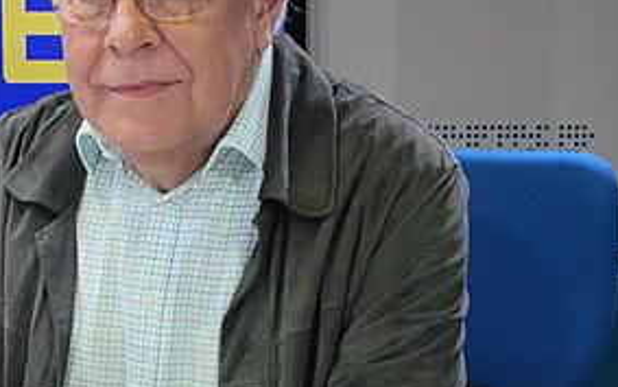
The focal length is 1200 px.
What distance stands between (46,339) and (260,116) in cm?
34

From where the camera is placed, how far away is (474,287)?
1550 mm

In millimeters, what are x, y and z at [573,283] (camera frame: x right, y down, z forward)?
(327, 112, 1504)

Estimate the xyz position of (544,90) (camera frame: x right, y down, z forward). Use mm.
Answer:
(644, -280, 3338)

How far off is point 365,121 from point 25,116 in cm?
42

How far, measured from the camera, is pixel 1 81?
3.05m

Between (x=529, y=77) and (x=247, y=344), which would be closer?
(x=247, y=344)

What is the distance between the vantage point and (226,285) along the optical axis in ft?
4.20

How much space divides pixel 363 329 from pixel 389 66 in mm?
2134

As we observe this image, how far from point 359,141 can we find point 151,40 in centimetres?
25

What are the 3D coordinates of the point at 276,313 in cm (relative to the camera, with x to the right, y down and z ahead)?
(-3, 12, 124)

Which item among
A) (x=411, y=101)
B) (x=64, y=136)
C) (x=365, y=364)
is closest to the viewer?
(x=365, y=364)

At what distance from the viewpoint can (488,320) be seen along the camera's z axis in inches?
60.4

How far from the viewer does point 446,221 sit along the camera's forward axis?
1250mm

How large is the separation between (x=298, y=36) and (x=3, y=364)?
2.01m

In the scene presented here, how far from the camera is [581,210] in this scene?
150 cm

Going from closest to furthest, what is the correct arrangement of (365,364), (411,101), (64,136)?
(365,364) → (64,136) → (411,101)

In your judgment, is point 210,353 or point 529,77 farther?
point 529,77

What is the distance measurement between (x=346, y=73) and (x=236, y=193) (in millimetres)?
1967

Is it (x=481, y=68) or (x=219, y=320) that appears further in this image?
(x=481, y=68)

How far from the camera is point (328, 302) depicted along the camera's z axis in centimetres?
122

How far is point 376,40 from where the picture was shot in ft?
10.7

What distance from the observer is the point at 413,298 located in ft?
3.93
